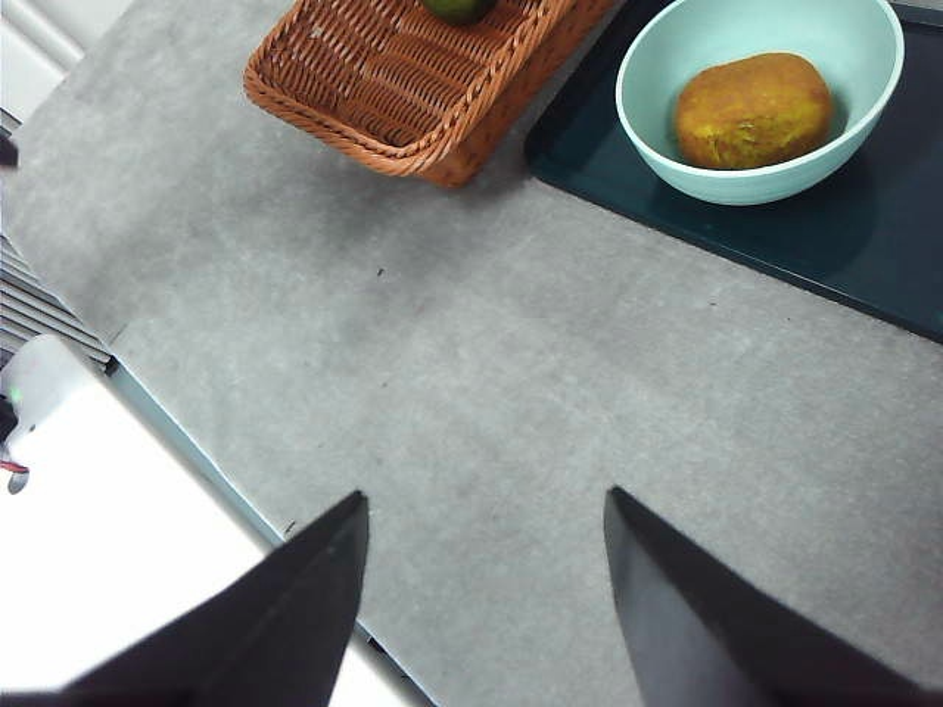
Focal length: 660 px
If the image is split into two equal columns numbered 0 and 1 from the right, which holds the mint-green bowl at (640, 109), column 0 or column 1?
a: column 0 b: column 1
a
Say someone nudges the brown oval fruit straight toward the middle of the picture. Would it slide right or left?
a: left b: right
a
